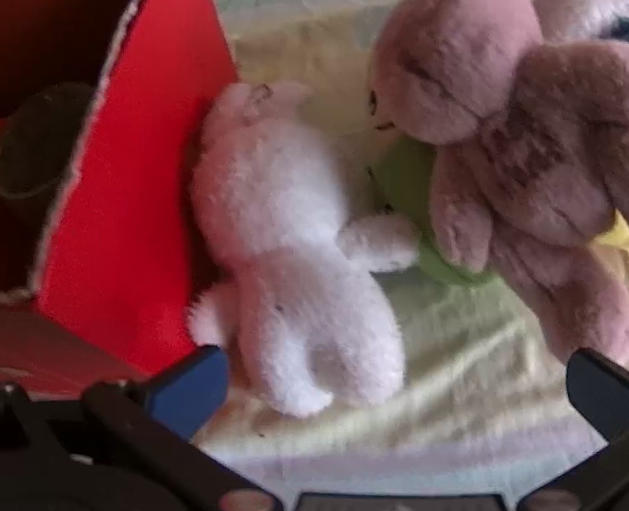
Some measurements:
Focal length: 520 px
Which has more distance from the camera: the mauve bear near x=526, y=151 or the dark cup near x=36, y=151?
the dark cup
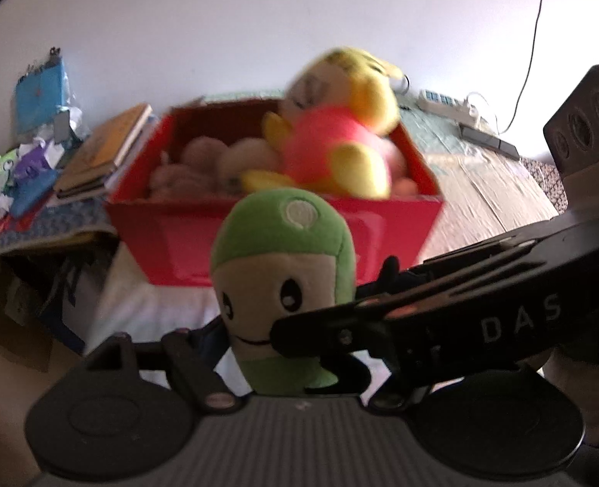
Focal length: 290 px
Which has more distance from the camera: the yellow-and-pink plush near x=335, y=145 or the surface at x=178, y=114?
the surface at x=178, y=114
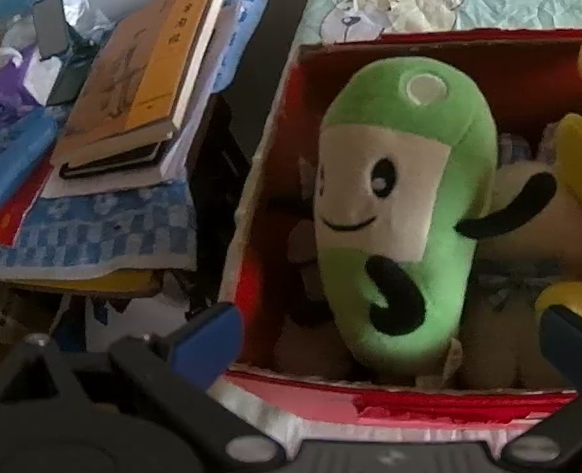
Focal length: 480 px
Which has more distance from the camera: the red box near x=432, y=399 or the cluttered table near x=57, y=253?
the cluttered table
